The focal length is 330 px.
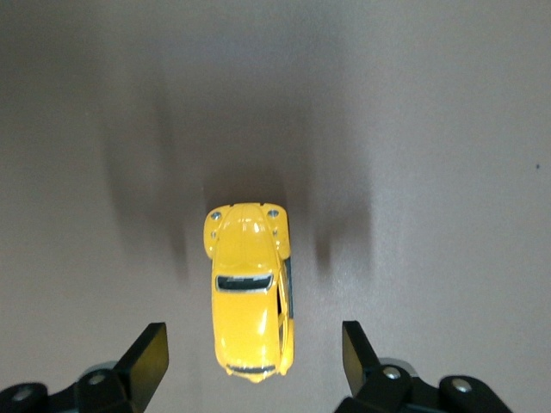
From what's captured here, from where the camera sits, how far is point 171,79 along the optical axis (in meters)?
0.18

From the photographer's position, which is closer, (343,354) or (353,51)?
(343,354)

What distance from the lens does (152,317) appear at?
204mm

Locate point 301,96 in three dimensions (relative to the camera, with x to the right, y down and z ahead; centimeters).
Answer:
(1.3, -5.9, 17.6)

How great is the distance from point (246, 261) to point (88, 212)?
0.365ft

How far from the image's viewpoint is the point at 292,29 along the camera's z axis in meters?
0.17

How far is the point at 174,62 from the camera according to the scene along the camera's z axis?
6.99 inches

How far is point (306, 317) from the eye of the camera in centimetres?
19.8

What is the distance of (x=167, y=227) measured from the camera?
19.4 cm

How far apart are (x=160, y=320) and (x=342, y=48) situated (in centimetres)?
18.8

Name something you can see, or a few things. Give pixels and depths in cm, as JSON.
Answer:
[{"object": "car", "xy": [250, 293], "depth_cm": 14.6}]

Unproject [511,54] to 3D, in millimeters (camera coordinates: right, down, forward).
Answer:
(118, -77, 167)

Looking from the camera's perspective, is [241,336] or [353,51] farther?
[353,51]

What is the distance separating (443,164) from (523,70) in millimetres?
59

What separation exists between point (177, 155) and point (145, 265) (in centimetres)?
6.9

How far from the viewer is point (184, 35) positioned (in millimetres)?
175

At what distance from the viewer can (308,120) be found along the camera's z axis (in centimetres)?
17.8

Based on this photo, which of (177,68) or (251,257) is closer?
(251,257)
